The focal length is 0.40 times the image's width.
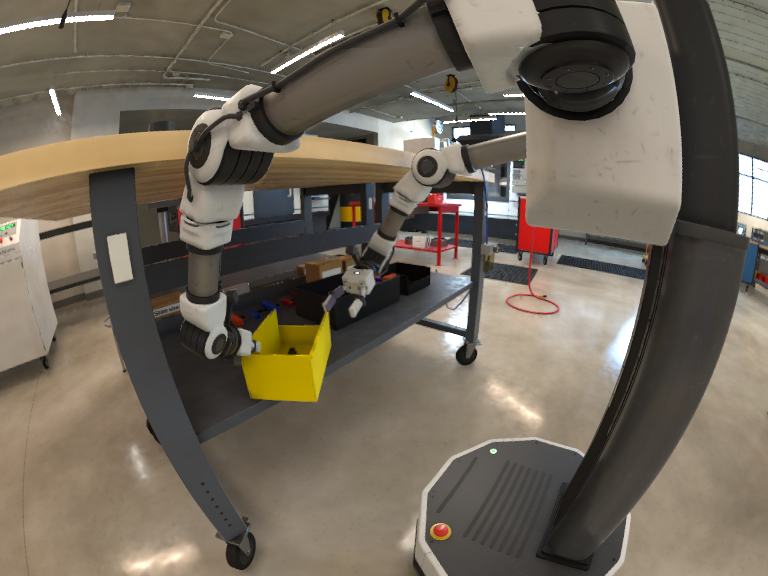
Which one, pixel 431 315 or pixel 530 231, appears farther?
pixel 530 231

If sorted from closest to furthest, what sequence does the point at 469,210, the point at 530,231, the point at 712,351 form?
the point at 712,351
the point at 530,231
the point at 469,210

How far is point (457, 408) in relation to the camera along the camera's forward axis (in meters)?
1.31

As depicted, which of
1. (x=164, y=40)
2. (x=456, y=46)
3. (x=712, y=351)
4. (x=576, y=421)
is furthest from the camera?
(x=164, y=40)

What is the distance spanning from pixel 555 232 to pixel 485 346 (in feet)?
10.93

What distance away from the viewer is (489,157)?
623 mm

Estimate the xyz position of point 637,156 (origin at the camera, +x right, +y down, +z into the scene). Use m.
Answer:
(0.238, -0.123, 0.198)

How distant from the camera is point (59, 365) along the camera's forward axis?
1.31m

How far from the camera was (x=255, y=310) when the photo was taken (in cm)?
115.8

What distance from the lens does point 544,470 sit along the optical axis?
2.135 feet

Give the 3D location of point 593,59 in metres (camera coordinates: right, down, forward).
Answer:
(0.136, -0.148, 0.125)

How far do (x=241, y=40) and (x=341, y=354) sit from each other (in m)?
3.52

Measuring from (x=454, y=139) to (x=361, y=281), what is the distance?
652.0 cm

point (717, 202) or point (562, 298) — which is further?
point (562, 298)

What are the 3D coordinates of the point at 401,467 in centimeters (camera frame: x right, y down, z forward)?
(6.4, 66.1, 99.3)

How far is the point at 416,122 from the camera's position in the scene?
7727mm

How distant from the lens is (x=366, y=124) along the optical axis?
6.25m

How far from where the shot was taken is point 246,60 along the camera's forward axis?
9.237 ft

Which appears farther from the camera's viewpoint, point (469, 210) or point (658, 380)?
point (469, 210)

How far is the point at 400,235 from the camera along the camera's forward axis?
6.92m

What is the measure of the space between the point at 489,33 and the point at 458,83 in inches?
196.45

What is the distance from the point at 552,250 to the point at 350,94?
4.73 meters

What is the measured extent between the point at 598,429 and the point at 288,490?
0.96m
